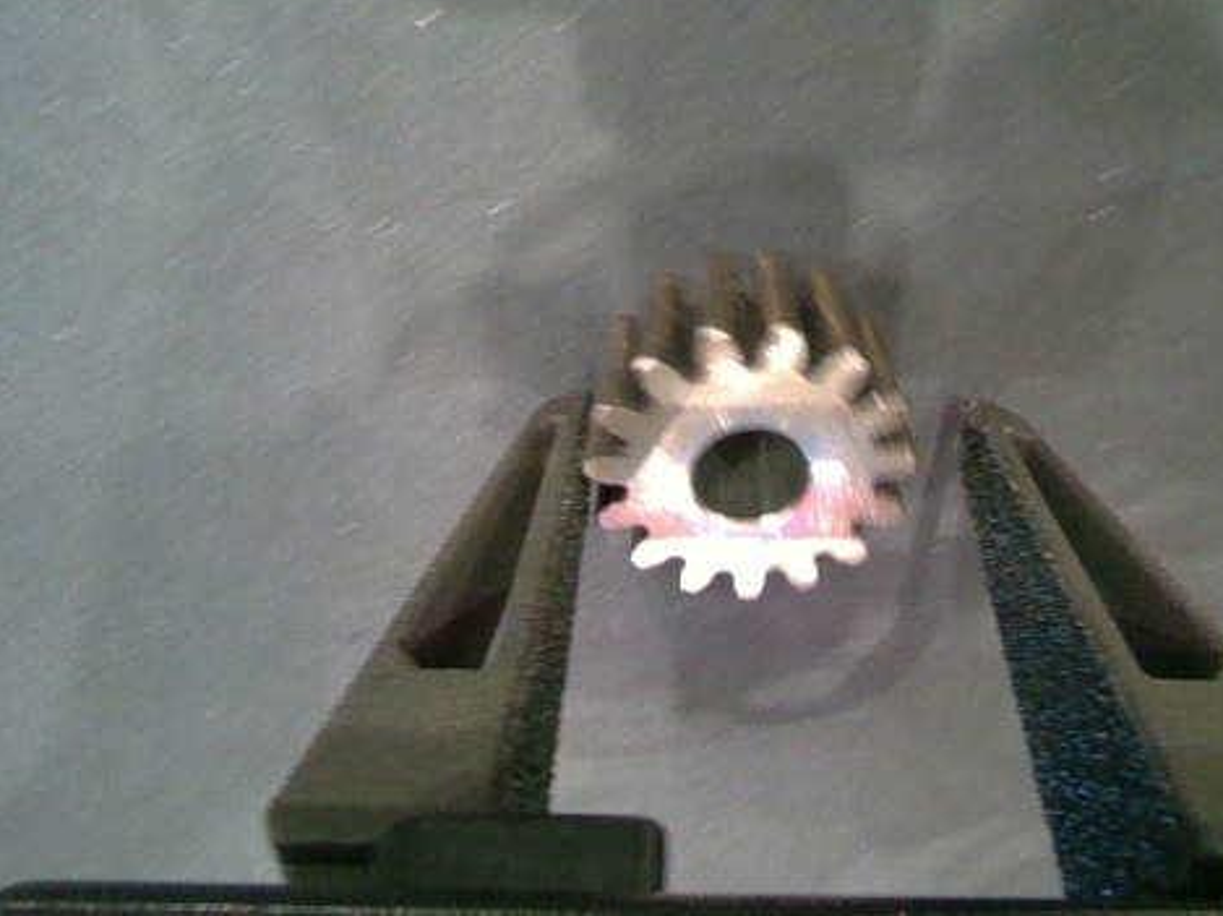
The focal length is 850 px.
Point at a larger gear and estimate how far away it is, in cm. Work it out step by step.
Position in the image: (767, 455)
Edges: (600, 482), (888, 381)
Size in pixels = sqrt((888 - 600)**2 + (482 - 381)**2) = 305 px
Physical size ~ 3.8 cm
Distance = focal length * physical size / size in pixels = 850 * 3.8 / 305 = 10.6 cm
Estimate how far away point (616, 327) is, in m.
0.119
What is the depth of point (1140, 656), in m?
0.086
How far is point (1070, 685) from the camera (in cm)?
8.6
